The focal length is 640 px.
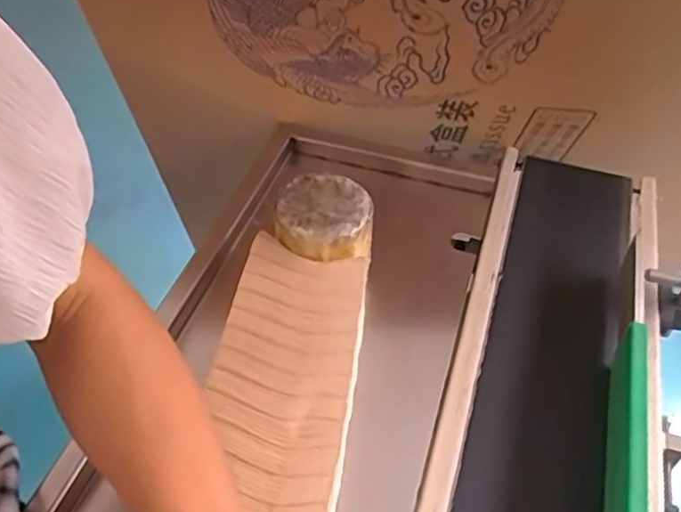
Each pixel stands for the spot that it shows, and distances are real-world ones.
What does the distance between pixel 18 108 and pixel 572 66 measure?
1.641 feet

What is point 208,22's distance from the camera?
0.57m

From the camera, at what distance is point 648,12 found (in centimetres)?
50.6

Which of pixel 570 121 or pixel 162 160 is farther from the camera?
pixel 162 160

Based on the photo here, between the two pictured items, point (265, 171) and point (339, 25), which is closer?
point (339, 25)

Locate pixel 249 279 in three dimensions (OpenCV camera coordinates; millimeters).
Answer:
(-72, 18, 508)

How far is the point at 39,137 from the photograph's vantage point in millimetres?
277

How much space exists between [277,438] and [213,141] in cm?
45.6

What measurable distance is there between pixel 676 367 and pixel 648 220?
116.9cm

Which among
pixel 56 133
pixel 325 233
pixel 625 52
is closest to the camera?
pixel 56 133

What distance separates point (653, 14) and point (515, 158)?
0.810 feet

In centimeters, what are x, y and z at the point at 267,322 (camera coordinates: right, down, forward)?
(-5.5, 5.0, 48.1)

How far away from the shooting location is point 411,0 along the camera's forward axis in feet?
1.72

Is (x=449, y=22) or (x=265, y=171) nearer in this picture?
(x=449, y=22)

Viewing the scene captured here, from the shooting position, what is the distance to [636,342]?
0.50 m

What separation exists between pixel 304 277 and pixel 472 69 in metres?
0.27

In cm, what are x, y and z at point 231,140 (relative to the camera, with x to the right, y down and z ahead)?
(-13.4, -14.3, 77.7)

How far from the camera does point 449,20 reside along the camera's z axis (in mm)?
547

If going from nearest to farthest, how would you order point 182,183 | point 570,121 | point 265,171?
point 570,121 < point 265,171 < point 182,183

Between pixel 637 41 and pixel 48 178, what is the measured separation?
49.4 cm

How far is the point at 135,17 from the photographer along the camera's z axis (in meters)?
0.58

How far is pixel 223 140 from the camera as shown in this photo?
77.7 centimetres

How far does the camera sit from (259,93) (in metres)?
0.67
